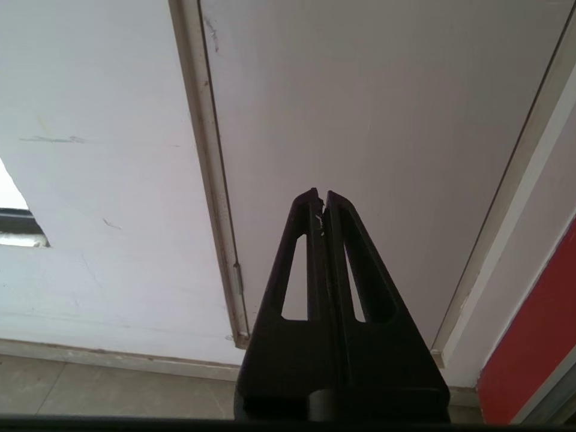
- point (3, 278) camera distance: 99.7 centimeters
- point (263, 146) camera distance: 69.8 centimeters
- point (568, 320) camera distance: 65.9 centimeters
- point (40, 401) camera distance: 114.2 centimeters
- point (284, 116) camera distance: 65.6 centimeters
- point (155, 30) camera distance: 56.0 centimeters
